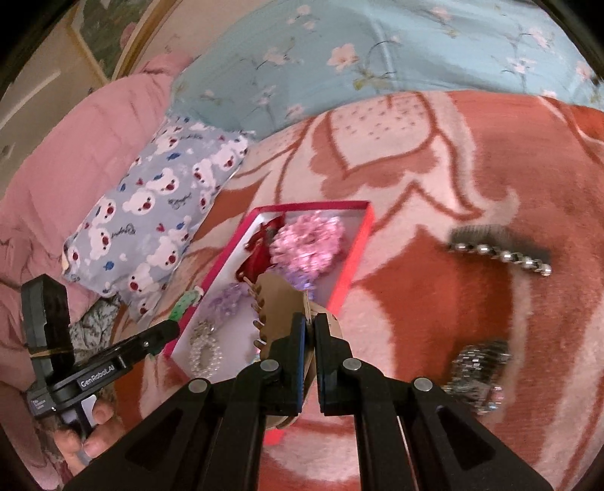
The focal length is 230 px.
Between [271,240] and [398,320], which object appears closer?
[398,320]

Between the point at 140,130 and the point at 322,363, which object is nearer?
the point at 322,363

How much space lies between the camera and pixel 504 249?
0.524 ft

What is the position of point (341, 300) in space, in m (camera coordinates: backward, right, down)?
(-0.230, 0.035, 0.042)

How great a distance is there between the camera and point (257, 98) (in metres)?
0.458

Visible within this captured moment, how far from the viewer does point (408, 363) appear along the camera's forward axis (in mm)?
175

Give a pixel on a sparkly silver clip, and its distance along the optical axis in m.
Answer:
[479, 374], 0.128 m

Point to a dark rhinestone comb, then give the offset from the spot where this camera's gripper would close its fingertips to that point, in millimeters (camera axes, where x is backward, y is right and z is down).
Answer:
[498, 253], offset (-34, 178, -41)

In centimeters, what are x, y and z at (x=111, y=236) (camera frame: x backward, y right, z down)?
(-35.5, -40.6, -4.7)

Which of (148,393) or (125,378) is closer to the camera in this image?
(148,393)

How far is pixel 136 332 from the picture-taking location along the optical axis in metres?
0.385

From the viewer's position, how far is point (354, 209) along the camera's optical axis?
0.292m

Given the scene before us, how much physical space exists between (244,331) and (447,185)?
1.074 ft

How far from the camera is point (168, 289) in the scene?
42.9 centimetres

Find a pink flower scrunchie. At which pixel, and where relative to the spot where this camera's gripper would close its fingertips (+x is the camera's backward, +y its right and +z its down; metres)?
(306,246), offset (-0.133, -0.002, -0.051)

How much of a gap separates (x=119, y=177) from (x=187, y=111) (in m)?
0.287

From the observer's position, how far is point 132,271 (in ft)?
1.245

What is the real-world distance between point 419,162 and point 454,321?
238mm

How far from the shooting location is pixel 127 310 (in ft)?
1.533

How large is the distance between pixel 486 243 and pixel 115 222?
1.988 ft
